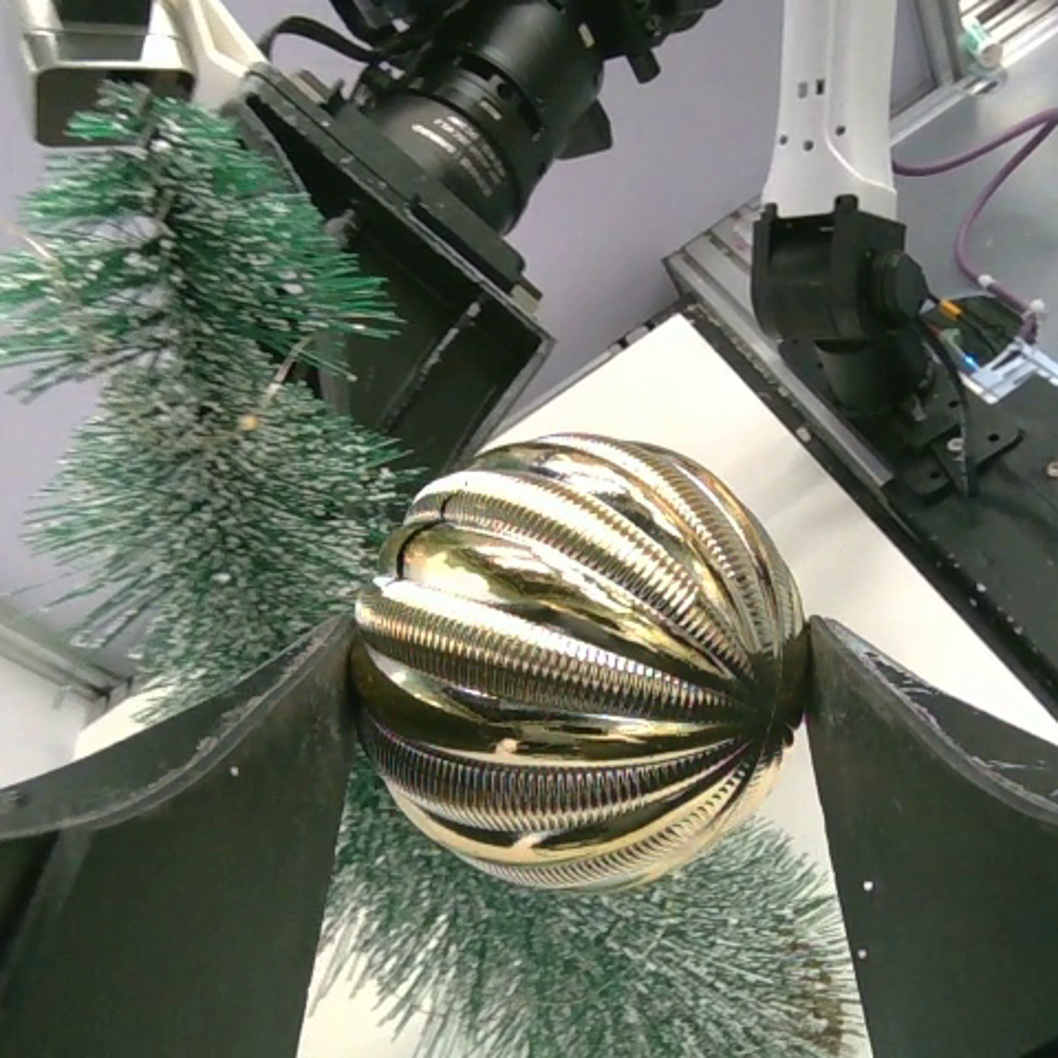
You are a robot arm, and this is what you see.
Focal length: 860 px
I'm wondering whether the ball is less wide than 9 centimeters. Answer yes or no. yes
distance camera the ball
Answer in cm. 12.1 centimeters
